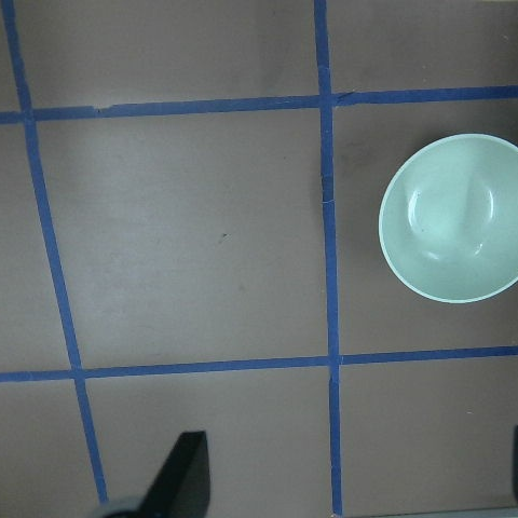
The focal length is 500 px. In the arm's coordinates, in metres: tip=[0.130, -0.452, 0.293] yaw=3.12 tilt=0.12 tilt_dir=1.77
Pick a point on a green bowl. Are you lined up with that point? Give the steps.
Green bowl: at (465, 215)
Spot straight below the gripper: (325, 248)
Error right in the picture ≈ 0.122 m
Error up in the picture ≈ 0.029 m
Picture right, in the arm's axes = (cos(yaw), sin(yaw)) = (cos(3.12), sin(3.12)) = (-1.000, 0.022)
Picture up, in the arm's axes = (-sin(yaw), cos(yaw)) = (-0.022, -1.000)
Move = error right × picture right + error up × picture up = 0.122 × (-1.000, 0.022) + 0.029 × (-0.022, -1.000) = (-0.123, -0.026) m
New position = tip + move = (0.130, -0.452) + (-0.123, -0.026) = (0.007, -0.478) m
Length of the move = √((-0.123)² + (-0.026)²) = 0.126 m
Lined up (within 0.02 m)? 0.126 ≥ 0.02, so no
